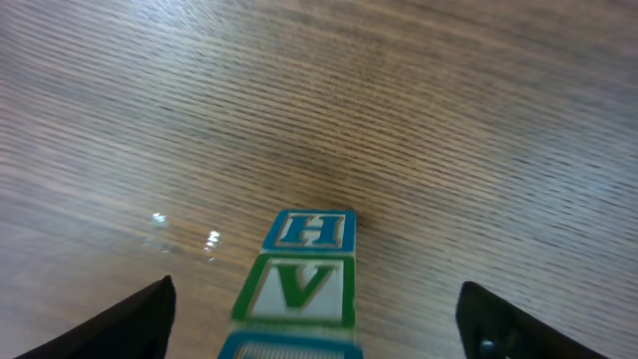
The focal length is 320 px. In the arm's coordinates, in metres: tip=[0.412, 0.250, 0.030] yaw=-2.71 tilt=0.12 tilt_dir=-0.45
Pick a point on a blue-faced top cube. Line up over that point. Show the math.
Blue-faced top cube: at (309, 230)
Where the gripper would land: (323, 233)
Gap right in the picture ≈ -0.004 m
Gap up in the picture ≈ 0.012 m
Picture right, in the arm's axes = (cos(yaw), sin(yaw)) = (cos(-2.71), sin(-2.71)) = (-0.908, -0.418)
Picture up, in the arm's axes = (-sin(yaw), cos(yaw)) = (0.418, -0.908)
Move = gap right · picture right + gap up · picture up = -0.004 · (-0.908, -0.418) + 0.012 · (0.418, -0.908) = (0.009, -0.009) m
Goal = tip + move = (0.412, 0.250) + (0.009, -0.009) = (0.421, 0.241) m
Distance to move = √(0.009² + (-0.009)²) = 0.013 m
Lined up already (within 0.02 m)? 0.013 < 0.02, so yes
